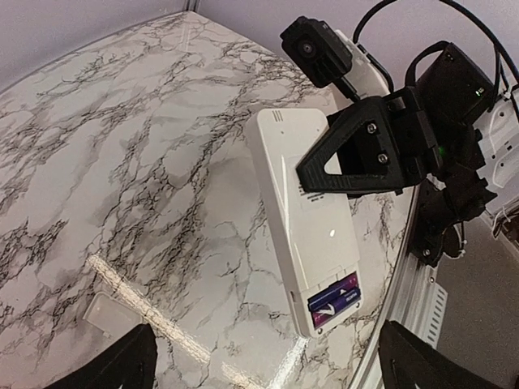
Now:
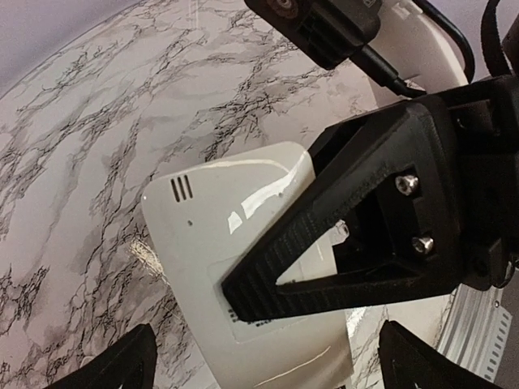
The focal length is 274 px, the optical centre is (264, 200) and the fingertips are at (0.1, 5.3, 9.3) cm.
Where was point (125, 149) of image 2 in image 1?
[140, 137]
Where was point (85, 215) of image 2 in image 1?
[105, 181]
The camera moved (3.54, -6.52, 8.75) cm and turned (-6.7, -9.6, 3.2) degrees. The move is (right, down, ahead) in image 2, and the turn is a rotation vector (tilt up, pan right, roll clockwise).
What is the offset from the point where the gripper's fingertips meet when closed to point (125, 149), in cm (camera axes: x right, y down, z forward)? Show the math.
In image 1: (140, 137)
Lens distortion: large, but it mostly cancels out here
Without the rotation = (140, 137) rotated by (6.7, 9.6, -3.2) degrees = (185, 113)
Shift in x = 185 - 125 = 60 px
Pixels from centre = 185 - 264 = -79 px
Depth = (focal length · move right - pixels from centre · move ahead) / shift = (274 · 3.54 - (-79) · 8.75) / 60 = (969.96 - (-691.25)) / 60 = 1661.21 / 60 = 27.7 cm
Right of the camera ≈ -15.6 cm
Down from the camera ≈ -5.7 cm
From the fingertips = (right, down, depth) - fingertips = (-15.6, -5.7, 27.7) - (0.1, 5.3, 9.3) = (-15.7, -11.0, 18.4) cm
Is that point where the fingertips would close? no
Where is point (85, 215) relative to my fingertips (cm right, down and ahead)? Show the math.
In image 1: (105, 181)
Lens distortion: too large to triangulate
Depth by eye ≈ 24.0 cm
Right of the camera ≈ -18.4 cm
Down from the camera ≈ 1.5 cm
From the fingertips = (right, down, depth) - fingertips = (-18.4, 1.5, 24.0) - (0.1, 5.3, 9.3) = (-18.5, -3.8, 14.7) cm
Is that point where the fingertips would close? no
